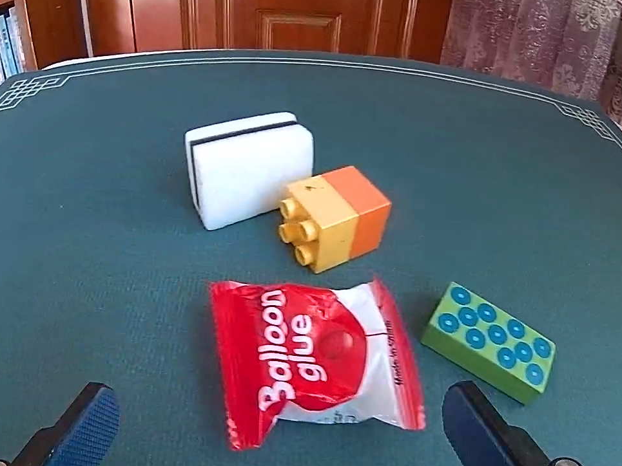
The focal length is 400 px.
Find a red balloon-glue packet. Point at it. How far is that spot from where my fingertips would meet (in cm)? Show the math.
Where the fingertips would meet: pixel (283, 373), depth ≈ 13.1 cm
Red balloon-glue packet: pixel (303, 353), depth ≈ 13.6 cm
Ahead = object depth − fingertip depth = 13.6 − 13.1 = 0.5 cm
Right of the fingertips ≈ 0.7 cm
Down from the fingertips ≈ -0.6 cm
Distance = √(ahead² + right² + down²) = √(0.5² + 0.7² + (-0.6)²) = 1.0 cm
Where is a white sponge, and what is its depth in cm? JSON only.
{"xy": [242, 165], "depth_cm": 18.0}
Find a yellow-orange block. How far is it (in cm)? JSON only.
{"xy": [336, 214], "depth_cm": 16.9}
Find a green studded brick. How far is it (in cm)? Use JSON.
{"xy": [468, 330], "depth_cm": 15.2}
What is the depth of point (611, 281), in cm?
19.3
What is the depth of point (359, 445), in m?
0.136
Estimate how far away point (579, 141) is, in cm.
30.9
